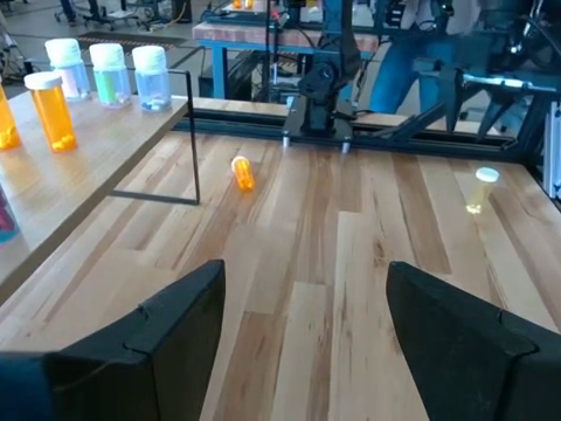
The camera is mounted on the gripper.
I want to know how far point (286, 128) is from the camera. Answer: 69.3 cm
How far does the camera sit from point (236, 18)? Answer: 170.4 cm
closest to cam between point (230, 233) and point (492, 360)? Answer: point (492, 360)
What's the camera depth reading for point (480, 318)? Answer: 7.2 cm
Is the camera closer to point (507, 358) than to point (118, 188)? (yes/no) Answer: yes
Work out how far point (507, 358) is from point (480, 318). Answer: 1.2 cm
